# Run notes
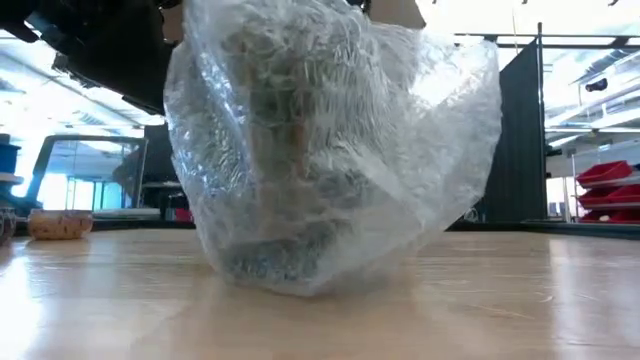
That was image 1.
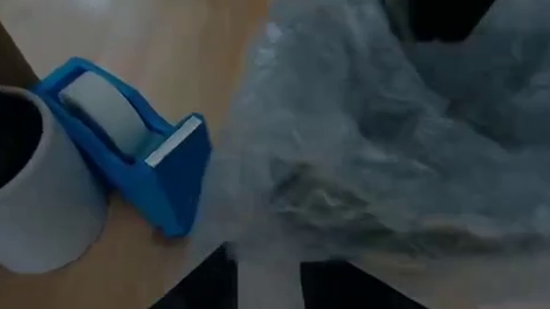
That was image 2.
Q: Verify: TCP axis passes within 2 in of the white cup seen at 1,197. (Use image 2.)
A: Nope
